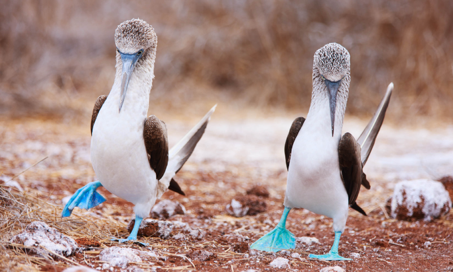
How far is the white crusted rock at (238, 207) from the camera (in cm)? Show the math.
Endpoints: (227, 204), (246, 214)
Real size ~ 20.4 cm
Size in the image = sqrt((246 - 227)**2 + (214 - 204)**2) = 21 px
Focal length ~ 800 px
Depth = focal length * real size / size in the image = 800 * 20.4 / 21 = 777.1 cm
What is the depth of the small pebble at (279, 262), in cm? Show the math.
Endpoints: (269, 264), (289, 264)
Real size ~ 12.5 cm
Size in the image = 289 - 269 = 20 px
Depth = focal length * real size / size in the image = 800 * 12.5 / 20 = 500.0 cm
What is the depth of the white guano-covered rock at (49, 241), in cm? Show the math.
Endpoints: (10, 240), (78, 248)
Real size ~ 38.3 cm
Size in the image = sqrt((78 - 10)**2 + (248 - 240)**2) = 68 px
Depth = focal length * real size / size in the image = 800 * 38.3 / 68 = 450.6 cm
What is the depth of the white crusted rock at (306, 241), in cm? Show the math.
Endpoints: (296, 239), (319, 241)
Real size ~ 18.3 cm
Size in the image = sqrt((319 - 296)**2 + (241 - 239)**2) = 23 px
Depth = focal length * real size / size in the image = 800 * 18.3 / 23 = 636.5 cm
